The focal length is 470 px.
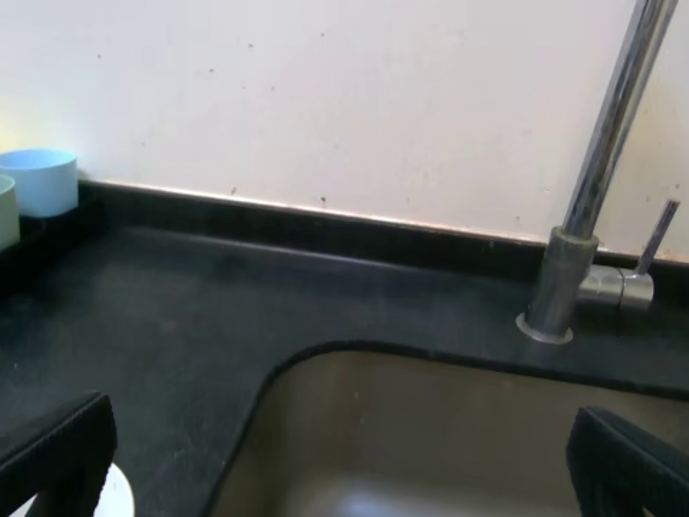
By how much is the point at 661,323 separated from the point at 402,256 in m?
0.253

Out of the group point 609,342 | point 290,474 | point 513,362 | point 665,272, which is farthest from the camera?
point 665,272

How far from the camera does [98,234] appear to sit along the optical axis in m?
0.512

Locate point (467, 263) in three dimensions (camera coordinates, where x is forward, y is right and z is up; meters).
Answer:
(0.483, 0.126, -0.005)

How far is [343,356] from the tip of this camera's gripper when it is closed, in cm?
26.8

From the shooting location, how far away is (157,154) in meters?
0.500

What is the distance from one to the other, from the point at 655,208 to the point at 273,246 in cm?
38.3

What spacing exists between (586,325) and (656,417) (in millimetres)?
94

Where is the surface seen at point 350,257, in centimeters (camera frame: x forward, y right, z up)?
(50.1, 0.7, 0.1)

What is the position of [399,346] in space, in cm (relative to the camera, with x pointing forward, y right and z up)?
(37.6, 4.4, -7.1)

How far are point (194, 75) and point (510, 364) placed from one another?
0.391 meters

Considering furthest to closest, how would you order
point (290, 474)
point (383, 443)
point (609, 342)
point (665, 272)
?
point (665, 272)
point (609, 342)
point (383, 443)
point (290, 474)

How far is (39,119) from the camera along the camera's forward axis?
0.505 m

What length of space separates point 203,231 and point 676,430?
46.4cm

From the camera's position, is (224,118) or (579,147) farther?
(224,118)

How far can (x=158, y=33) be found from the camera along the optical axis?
0.446 m

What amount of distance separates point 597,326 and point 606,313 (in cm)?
3.1

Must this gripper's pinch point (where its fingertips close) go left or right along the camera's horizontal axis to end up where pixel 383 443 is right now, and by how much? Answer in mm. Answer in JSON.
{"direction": "right", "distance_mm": 25}

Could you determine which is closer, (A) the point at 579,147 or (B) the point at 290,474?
(B) the point at 290,474

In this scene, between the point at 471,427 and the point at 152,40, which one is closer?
the point at 471,427

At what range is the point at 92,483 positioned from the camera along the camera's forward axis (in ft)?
0.288

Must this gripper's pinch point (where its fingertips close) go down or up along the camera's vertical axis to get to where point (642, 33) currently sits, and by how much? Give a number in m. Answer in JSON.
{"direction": "up", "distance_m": 0.177}

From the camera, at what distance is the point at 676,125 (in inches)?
16.36

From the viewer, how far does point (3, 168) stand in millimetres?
439

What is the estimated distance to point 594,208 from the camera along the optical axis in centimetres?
35.9

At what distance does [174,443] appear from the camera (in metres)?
0.280

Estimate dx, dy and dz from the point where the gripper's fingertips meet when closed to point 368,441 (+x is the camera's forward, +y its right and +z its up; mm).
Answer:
(204, 15, -87)
